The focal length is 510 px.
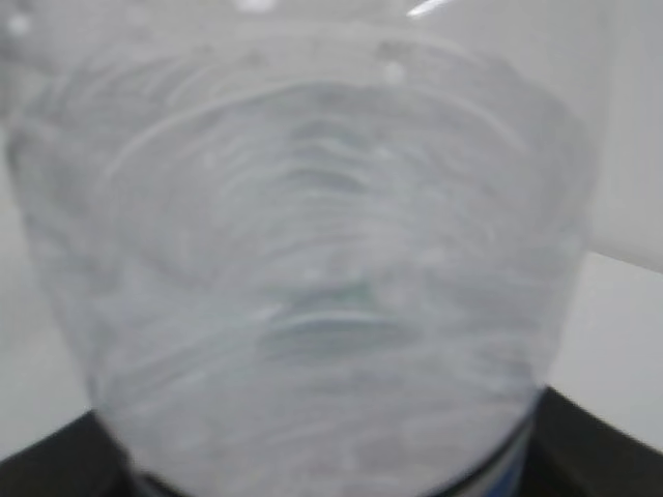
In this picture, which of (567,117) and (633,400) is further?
(567,117)

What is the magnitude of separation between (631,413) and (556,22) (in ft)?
0.799

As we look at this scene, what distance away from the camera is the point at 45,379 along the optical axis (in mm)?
281

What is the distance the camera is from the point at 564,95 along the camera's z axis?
35.6 centimetres

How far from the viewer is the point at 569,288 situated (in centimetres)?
36.4

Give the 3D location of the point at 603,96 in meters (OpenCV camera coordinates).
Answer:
(0.182, -0.090, 0.346)

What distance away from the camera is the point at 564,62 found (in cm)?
34.6

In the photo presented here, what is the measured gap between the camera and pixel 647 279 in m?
0.377

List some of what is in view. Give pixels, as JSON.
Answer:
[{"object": "bottle", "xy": [312, 260]}]

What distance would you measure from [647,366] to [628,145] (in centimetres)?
14.9

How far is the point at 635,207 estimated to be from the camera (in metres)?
0.376

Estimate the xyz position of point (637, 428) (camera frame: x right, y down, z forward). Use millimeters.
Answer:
(163, 106, 275)

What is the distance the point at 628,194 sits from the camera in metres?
0.373

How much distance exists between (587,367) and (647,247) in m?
0.136

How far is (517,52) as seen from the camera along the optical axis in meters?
0.351
